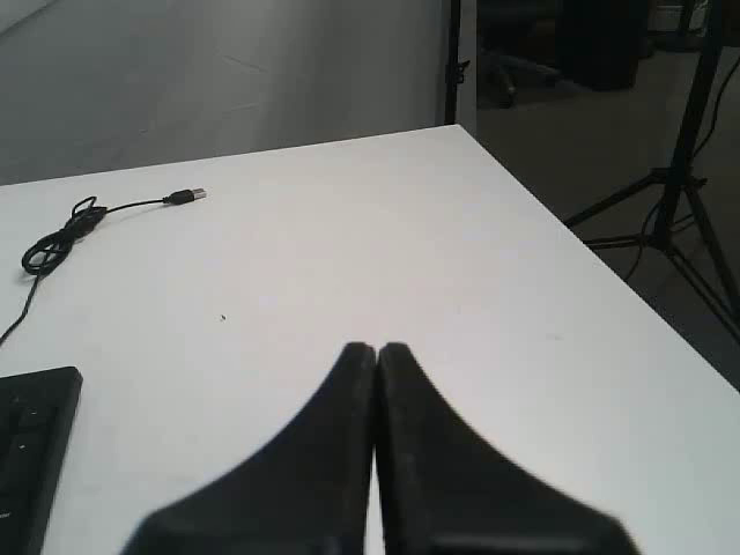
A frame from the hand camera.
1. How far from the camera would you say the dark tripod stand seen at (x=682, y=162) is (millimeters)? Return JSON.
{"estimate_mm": 1202}
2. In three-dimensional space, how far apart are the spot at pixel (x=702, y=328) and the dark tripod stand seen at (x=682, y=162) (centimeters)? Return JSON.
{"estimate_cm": 44.2}
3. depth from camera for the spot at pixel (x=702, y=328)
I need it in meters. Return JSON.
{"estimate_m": 1.388}
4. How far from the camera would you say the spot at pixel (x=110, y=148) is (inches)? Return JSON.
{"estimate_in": 39.1}
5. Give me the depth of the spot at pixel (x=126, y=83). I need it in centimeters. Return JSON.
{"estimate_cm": 95.2}
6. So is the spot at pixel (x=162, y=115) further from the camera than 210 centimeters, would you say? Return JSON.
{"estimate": false}
